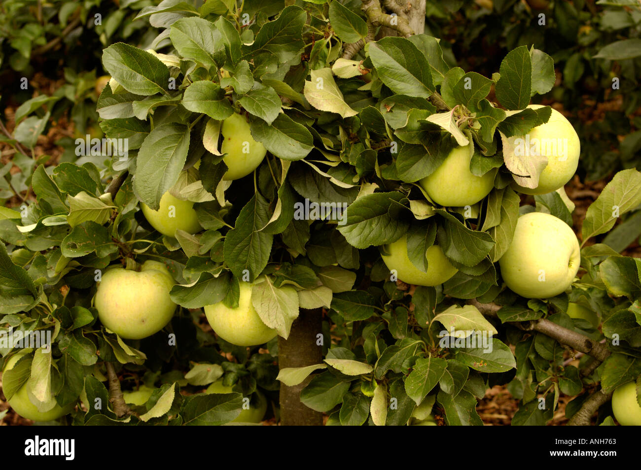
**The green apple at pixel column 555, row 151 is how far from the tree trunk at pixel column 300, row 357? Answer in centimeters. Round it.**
37 centimeters

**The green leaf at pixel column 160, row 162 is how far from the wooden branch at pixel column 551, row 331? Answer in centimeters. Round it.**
44 centimeters

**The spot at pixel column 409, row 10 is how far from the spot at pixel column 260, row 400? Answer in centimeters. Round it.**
49 centimeters

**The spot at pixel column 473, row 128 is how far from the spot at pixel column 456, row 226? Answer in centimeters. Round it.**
9 centimeters

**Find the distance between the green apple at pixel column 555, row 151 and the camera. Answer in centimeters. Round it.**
86 centimeters

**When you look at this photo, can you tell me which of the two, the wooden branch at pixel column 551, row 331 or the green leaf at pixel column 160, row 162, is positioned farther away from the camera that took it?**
the wooden branch

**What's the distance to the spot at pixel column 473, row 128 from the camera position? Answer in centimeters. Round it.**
84 centimeters

